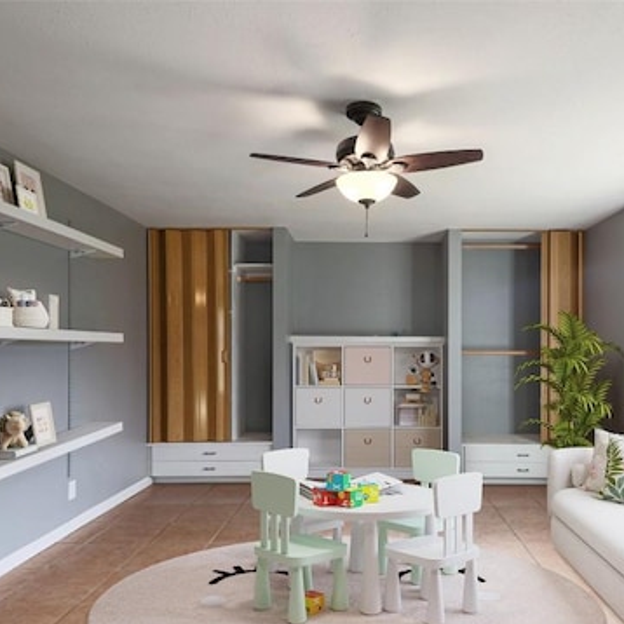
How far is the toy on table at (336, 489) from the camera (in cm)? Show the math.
Opposite edges: (312, 492), (365, 492)
Physical size ≈ 27.3 cm
Size in pixels = 365 − 312 = 53 px
Focal length ≈ 610 px
Distance from the camera = focal length × physical size ÷ size in pixels = 610 × 27.3 ÷ 53 = 314.2 cm
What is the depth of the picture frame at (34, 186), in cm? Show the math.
Opposite edges: (13, 160), (45, 215)
Physical size ≈ 37.6 cm
Size in pixels = √((45 − 13)² + (215 − 160)²) = 64 px
Distance from the camera = focal length × physical size ÷ size in pixels = 610 × 37.6 ÷ 64 = 358.4 cm
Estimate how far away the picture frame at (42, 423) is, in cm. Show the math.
Opposite edges: (39, 402), (45, 445)
Physical size ≈ 26.6 cm
Size in pixels = √((45 − 39)² + (445 − 402)²) = 43 px
Distance from the camera = focal length × physical size ÷ size in pixels = 610 × 26.6 ÷ 43 = 377.3 cm
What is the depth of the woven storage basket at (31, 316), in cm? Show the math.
Opposite edges: (12, 315), (49, 315)
Physical size ≈ 20.0 cm
Size in pixels = 49 − 12 = 37 px
Distance from the camera = focal length × physical size ÷ size in pixels = 610 × 20.0 ÷ 37 = 329.7 cm
